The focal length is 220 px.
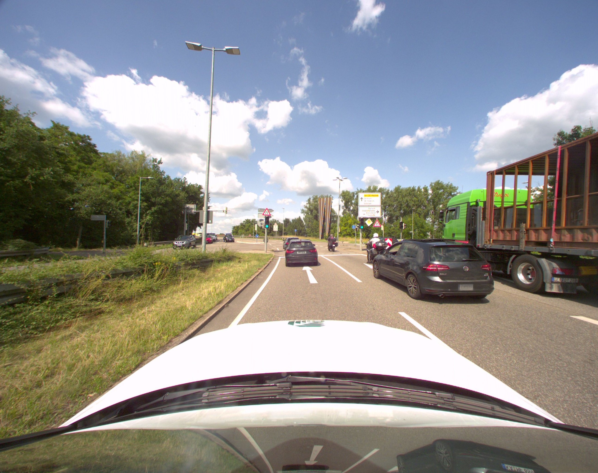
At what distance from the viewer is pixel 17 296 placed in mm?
3241

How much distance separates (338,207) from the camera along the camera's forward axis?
34.3 meters

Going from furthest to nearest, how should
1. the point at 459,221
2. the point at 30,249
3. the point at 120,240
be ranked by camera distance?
the point at 120,240 > the point at 30,249 > the point at 459,221

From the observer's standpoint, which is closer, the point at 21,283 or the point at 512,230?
the point at 21,283

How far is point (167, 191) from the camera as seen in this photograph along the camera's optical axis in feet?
104

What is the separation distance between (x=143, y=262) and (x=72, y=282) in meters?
1.83

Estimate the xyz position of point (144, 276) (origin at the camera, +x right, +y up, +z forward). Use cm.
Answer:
(-387, -99, 545)

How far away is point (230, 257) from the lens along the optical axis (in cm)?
1268

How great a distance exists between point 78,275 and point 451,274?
24.1ft

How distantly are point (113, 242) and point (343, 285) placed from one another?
29375 mm

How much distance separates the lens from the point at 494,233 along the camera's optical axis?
7.60 metres

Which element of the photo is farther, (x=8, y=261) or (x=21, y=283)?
(x=8, y=261)

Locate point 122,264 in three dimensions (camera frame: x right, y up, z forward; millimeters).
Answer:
(-4182, -670, 5190)

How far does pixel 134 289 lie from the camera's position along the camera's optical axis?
14.9ft

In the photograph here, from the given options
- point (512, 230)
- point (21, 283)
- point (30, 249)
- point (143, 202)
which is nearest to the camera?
point (21, 283)

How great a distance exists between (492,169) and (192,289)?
10.4 m

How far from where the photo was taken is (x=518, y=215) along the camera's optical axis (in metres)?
6.75

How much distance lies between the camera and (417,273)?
5278mm

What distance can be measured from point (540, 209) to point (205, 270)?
12.7 meters

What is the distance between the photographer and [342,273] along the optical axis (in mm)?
9256

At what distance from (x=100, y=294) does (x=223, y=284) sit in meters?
2.87

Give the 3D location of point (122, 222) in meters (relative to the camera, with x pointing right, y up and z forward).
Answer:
(-20.83, 1.49, 25.85)

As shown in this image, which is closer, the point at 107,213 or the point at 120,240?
the point at 107,213
